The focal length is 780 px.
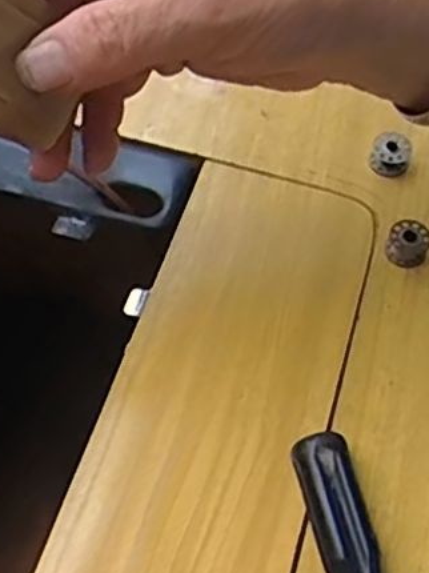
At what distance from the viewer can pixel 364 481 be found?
317 mm

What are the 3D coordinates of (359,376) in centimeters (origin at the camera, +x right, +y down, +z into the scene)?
(6.5, 4.0, 34.3)

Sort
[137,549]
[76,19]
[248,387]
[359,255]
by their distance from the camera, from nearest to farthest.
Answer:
[76,19]
[137,549]
[248,387]
[359,255]

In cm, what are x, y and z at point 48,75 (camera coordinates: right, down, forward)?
(-5.3, -6.7, 26.1)

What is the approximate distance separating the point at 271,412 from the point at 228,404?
0.74 inches

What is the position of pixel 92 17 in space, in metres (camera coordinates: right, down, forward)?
(-0.037, -0.083, 0.255)

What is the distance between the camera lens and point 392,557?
0.300 metres

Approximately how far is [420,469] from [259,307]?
0.103m

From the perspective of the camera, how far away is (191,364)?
1.123 feet

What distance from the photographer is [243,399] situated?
0.334m

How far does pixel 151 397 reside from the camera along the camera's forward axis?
1.093ft

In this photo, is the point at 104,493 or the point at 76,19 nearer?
the point at 76,19

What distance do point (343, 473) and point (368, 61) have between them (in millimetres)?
155

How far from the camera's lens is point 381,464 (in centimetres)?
32.1

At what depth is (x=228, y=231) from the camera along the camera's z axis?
1.260 feet

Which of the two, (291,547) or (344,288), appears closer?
(291,547)

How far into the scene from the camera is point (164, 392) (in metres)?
0.334

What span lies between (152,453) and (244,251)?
0.368 feet

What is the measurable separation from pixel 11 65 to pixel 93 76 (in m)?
0.027

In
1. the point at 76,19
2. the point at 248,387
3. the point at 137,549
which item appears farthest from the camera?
the point at 248,387

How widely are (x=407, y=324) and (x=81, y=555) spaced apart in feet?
0.575

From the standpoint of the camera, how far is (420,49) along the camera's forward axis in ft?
0.937

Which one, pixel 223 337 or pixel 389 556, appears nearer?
pixel 389 556
